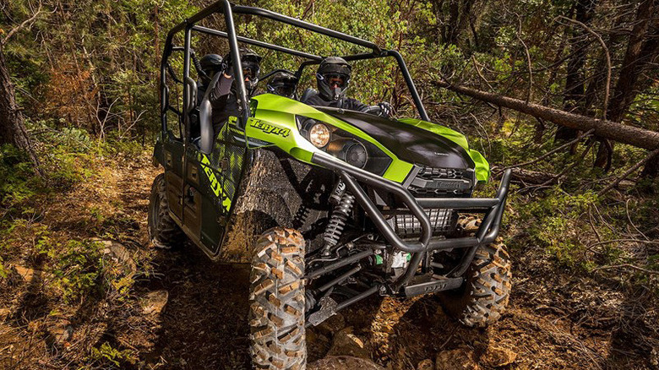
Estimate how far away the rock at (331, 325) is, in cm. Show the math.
Opposite edges: (320, 332), (344, 316)
Actual size ≈ 22.3 cm
Size in the image = √((344 - 320)² + (332 - 316)²) = 29 px
Focal length ≈ 370 px
Distance = focal length · actual size / size in the image = 370 · 22.3 / 29 = 284.5 cm
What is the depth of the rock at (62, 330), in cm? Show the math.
Opposite edges: (47, 330), (73, 330)
Actual size ≈ 18.3 cm
Size in the image = 73 - 47 = 26 px
Distance = focal length · actual size / size in the image = 370 · 18.3 / 26 = 260.4 cm
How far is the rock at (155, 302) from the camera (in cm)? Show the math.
Opposite edges: (142, 301), (167, 301)
Actual size ≈ 20.9 cm
Size in the image = 167 - 142 = 25 px
Distance = focal length · actual size / size in the image = 370 · 20.9 / 25 = 309.3 cm
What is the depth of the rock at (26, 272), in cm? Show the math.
Opposite edges: (13, 267), (39, 274)
Actual size ≈ 23.4 cm
Size in the image = √((39 - 13)² + (274 - 267)²) = 27 px
Distance = focal length · actual size / size in the image = 370 · 23.4 / 27 = 320.7 cm
